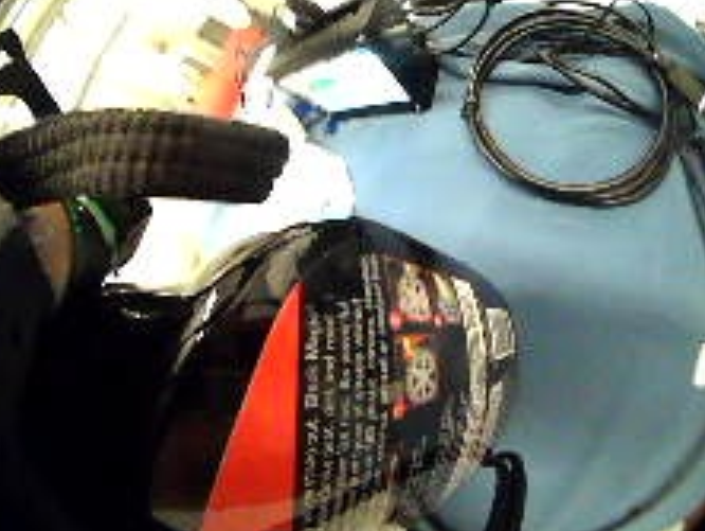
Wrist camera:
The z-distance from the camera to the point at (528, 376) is 11.4 cm.
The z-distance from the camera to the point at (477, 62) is 12.3 cm.
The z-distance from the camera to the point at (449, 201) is 15.1 cm.
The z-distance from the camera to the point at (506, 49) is 10.9 cm.
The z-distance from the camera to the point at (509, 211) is 12.5 cm.
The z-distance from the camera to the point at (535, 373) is 11.2 cm.
